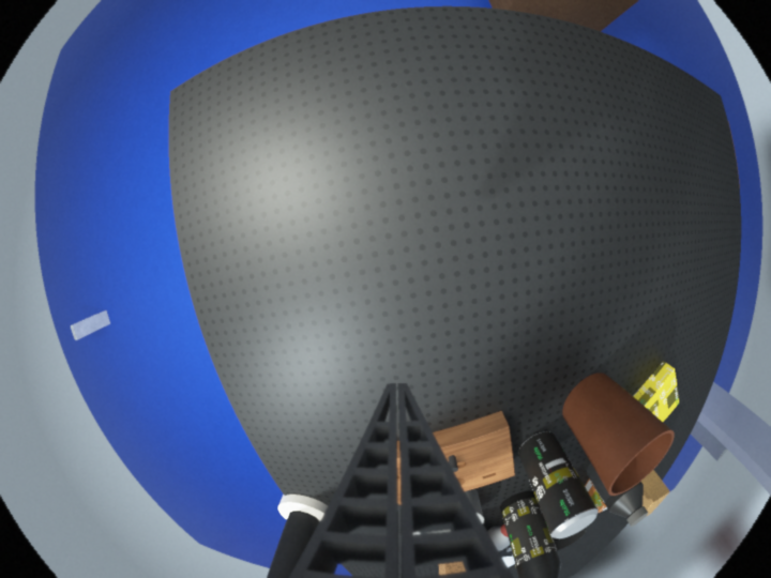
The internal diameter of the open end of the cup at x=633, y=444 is 8.0 centimeters.
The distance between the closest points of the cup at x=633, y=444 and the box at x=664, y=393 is 5.8 centimeters.
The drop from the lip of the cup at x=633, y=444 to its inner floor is 11.7 centimeters.
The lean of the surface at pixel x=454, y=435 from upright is 0 degrees.
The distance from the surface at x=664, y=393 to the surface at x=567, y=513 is 24.8 centimeters.
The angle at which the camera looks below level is 75 degrees.
